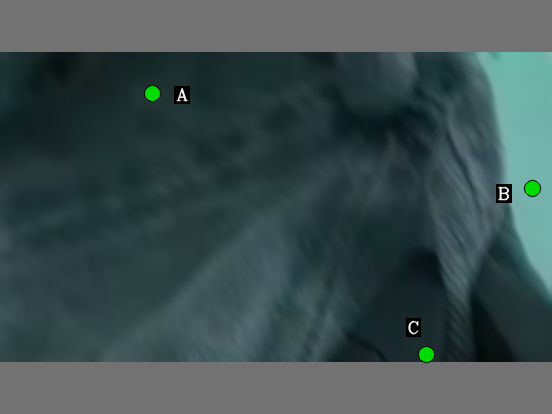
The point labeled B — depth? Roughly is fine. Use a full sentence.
Relative to the camera, the point labeled B sits at a depth of 0.18 m.

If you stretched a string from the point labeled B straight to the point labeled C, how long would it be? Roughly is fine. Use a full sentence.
A string stretched from the point labeled B to the point labeled C would measure 0.13 m.

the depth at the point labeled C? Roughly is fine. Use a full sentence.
From where the picture was taken, the point labeled C is about 0.07 m away.

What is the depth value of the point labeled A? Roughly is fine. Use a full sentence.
The point labeled A lies at roughly 0.13 m from the camera.

